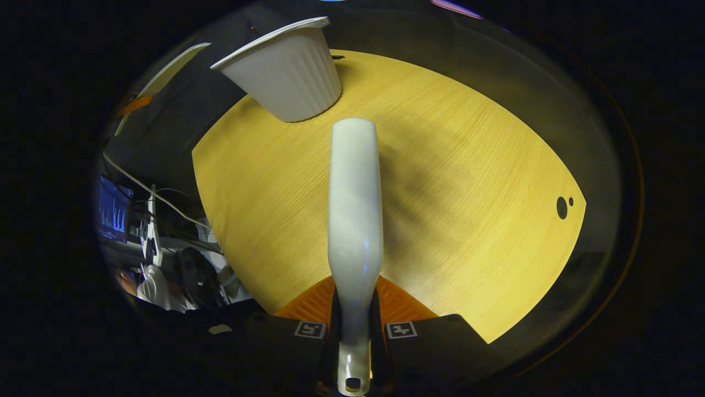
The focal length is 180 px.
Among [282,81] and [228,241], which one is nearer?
[282,81]

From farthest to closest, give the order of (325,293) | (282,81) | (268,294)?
(268,294)
(282,81)
(325,293)

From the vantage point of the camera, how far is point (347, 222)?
106mm

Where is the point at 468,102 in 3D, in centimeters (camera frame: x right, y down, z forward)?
(24.7, -24.3, 25.5)

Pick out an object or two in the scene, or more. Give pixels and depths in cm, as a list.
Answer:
- small broom [355,209]: 10.8 cm

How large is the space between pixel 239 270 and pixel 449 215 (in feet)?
1.394

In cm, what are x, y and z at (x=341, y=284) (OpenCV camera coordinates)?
(-0.8, 6.0, 10.2)

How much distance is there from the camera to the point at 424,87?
28.2cm

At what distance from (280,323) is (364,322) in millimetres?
60

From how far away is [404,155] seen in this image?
0.889 ft

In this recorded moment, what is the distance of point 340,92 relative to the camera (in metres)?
0.307

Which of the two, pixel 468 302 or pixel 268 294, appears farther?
pixel 268 294

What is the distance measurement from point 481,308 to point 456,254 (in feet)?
0.462

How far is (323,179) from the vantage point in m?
0.290

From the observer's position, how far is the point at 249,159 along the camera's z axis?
33.6 cm

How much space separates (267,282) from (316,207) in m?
0.199

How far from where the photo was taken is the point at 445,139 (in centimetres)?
26.0

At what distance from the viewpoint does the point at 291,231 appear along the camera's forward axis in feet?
0.941
